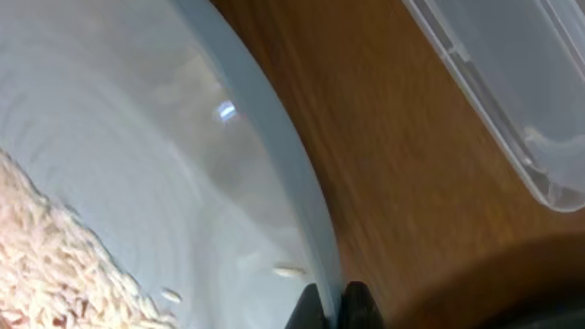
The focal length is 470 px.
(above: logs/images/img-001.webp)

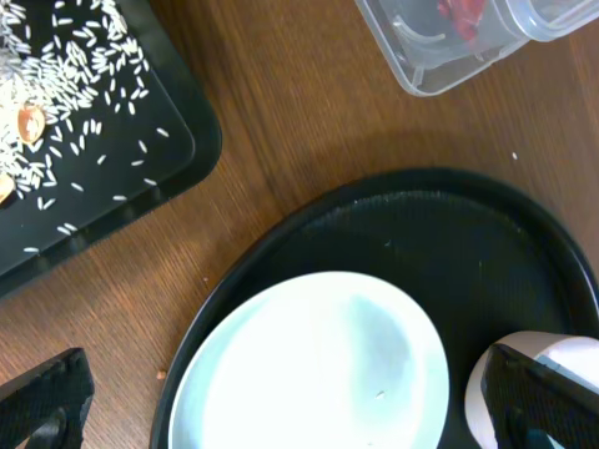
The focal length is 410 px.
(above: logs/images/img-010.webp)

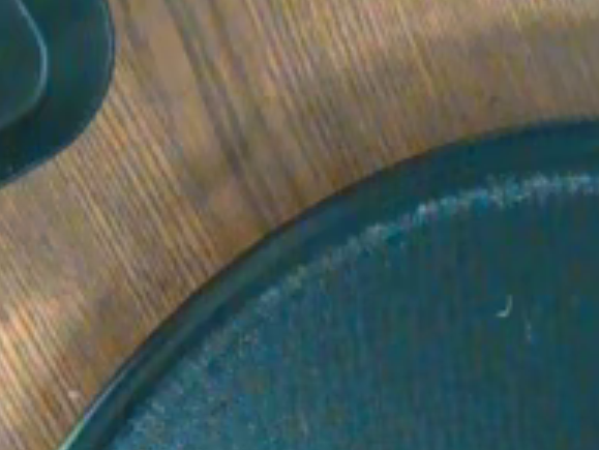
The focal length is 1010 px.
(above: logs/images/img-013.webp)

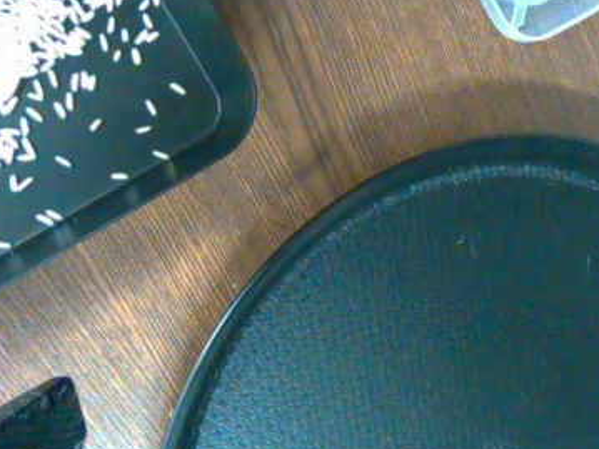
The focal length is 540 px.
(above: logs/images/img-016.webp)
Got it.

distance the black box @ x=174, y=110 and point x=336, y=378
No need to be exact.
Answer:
0.14 metres
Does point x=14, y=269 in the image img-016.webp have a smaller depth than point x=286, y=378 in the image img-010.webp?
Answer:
Yes
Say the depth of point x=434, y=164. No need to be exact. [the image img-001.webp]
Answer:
0.25 metres
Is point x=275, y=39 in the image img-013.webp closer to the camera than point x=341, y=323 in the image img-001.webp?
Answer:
No
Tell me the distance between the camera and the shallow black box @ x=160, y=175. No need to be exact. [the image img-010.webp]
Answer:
0.23 metres
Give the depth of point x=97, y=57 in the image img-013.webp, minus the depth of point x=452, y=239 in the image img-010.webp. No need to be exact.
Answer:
-0.07 metres
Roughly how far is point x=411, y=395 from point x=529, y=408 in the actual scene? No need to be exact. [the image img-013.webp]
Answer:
0.04 metres
